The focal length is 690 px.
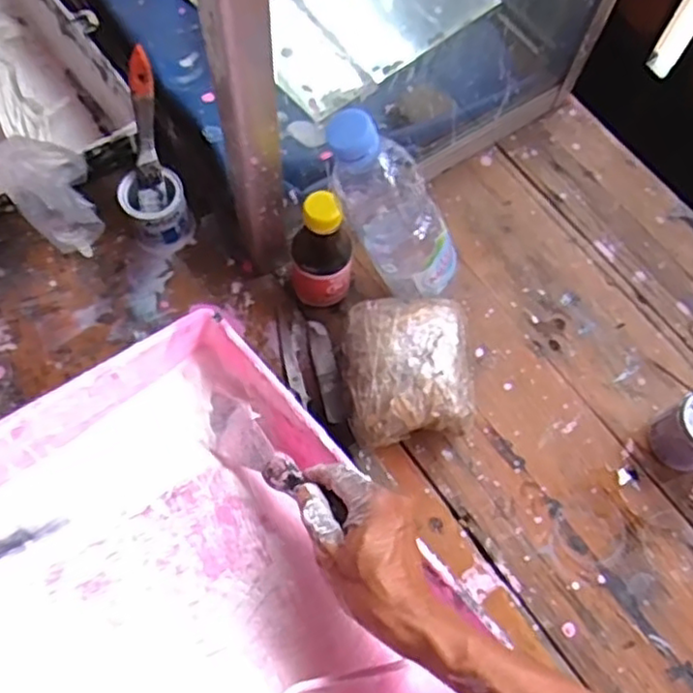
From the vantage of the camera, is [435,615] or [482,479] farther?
[482,479]

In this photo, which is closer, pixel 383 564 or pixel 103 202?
pixel 383 564

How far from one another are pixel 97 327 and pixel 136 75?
0.224 m

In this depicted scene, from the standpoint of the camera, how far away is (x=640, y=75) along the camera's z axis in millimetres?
1138

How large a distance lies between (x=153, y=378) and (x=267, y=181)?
18.4 centimetres

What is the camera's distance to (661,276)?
0.674m

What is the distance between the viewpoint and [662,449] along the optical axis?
606mm

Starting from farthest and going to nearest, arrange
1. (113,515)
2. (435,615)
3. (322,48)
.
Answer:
(322,48) → (113,515) → (435,615)

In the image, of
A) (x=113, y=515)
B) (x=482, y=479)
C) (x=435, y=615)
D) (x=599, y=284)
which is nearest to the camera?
(x=435, y=615)

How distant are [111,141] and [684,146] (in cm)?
94.1

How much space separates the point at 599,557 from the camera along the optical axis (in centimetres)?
57.3

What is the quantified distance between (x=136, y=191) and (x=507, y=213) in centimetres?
36.1

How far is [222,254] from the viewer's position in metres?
0.666

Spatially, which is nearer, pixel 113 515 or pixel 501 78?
pixel 113 515

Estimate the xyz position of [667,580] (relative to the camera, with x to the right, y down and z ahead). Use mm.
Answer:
(266, 194, 568)

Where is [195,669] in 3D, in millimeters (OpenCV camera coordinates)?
(-99, 212, 451)

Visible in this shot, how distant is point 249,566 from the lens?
19.60 inches

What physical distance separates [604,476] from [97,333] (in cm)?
47.1

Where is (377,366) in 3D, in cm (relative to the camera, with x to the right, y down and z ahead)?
(2.5, 1.6, 54.6)

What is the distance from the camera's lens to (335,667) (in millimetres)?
463

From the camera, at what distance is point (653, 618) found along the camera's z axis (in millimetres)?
556

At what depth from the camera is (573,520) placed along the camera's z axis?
58.3cm

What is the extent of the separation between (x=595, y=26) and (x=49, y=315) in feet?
1.895
